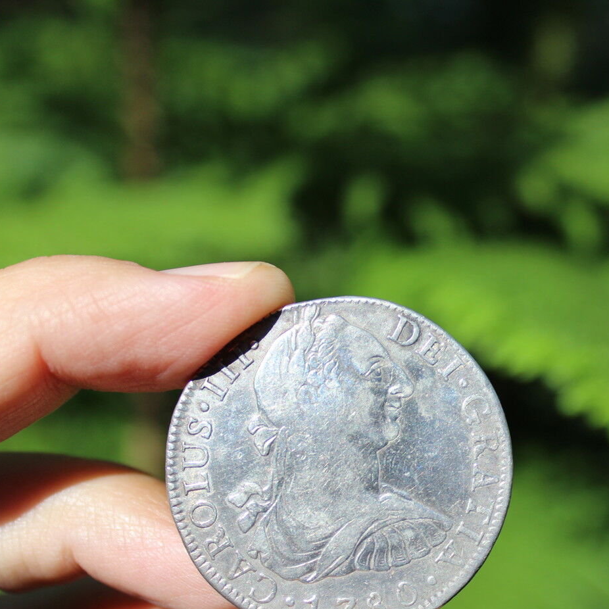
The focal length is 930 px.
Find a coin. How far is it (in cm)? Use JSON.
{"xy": [340, 467], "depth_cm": 10.3}
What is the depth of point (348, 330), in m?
0.105
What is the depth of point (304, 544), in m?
0.102
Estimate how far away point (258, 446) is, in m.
0.103
